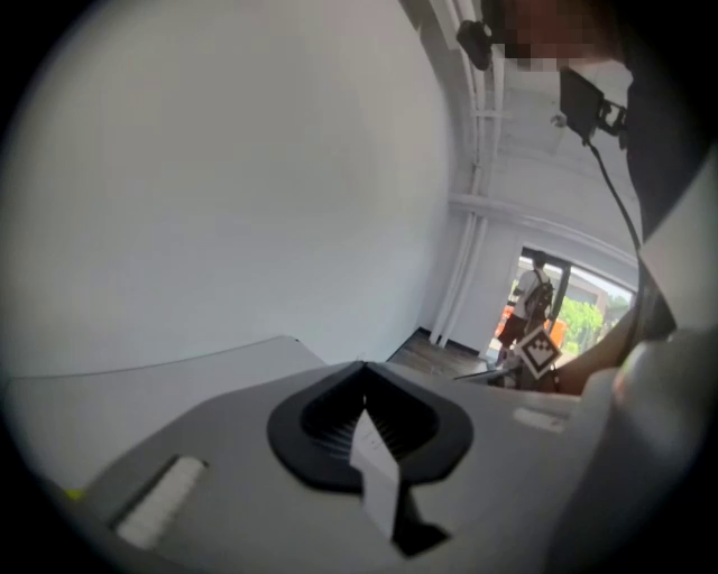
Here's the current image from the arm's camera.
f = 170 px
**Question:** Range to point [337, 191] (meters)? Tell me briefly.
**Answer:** Seen from the camera, point [337, 191] lies at a depth of 0.46 m.

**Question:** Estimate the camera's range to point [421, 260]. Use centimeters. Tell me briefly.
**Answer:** Point [421, 260] lies at roughly 134 cm from the camera.

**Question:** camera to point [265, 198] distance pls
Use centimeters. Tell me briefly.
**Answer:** The z-distance from the camera to point [265, 198] is 31 cm.

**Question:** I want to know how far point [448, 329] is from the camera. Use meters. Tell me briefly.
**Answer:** The z-distance from the camera to point [448, 329] is 1.85 m.

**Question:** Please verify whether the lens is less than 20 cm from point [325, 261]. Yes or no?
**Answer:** no

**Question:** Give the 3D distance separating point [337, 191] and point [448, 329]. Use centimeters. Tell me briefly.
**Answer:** Going straight from point [337, 191] to point [448, 329] covers 197 cm.

